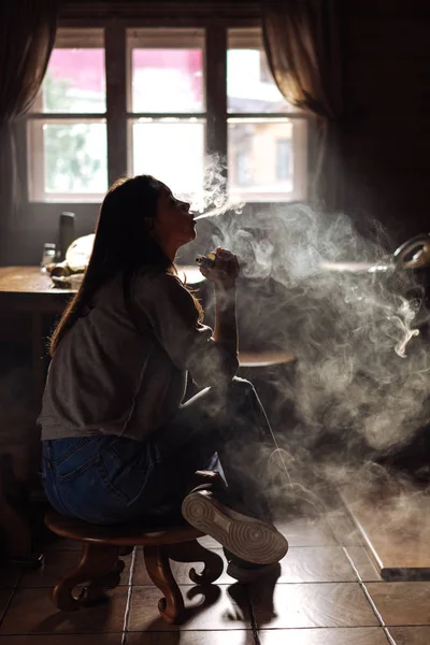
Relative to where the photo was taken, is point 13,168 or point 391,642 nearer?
point 391,642

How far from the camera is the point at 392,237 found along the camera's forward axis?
16.4ft

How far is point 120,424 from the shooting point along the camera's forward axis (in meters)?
2.12

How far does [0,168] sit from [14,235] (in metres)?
0.42

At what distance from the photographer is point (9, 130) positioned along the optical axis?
15.7 ft

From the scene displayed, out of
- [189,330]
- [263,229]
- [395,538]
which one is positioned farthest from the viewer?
[263,229]

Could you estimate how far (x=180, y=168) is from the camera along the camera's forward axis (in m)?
5.08

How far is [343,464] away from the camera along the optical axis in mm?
3969

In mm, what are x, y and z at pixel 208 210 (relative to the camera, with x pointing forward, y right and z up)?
(5125, -45, 721)

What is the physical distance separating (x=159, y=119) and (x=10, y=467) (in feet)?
9.51

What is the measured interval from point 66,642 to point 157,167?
3.44m

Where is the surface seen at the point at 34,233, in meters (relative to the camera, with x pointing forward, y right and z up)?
(4.97, -1.12, 0.55)

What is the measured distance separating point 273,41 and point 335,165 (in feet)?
2.71

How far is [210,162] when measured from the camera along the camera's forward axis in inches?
198

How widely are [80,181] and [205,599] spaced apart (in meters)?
3.27

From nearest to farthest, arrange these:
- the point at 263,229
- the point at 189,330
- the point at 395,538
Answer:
the point at 189,330 < the point at 395,538 < the point at 263,229

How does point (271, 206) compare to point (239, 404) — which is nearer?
point (239, 404)

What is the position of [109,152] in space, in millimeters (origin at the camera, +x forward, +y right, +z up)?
(4945, -656, 1056)

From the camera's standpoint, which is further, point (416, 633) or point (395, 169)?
point (395, 169)

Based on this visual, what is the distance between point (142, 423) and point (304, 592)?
831 mm

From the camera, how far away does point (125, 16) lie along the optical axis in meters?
4.84

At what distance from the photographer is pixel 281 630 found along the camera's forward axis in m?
2.25

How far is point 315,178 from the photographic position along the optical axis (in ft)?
16.1
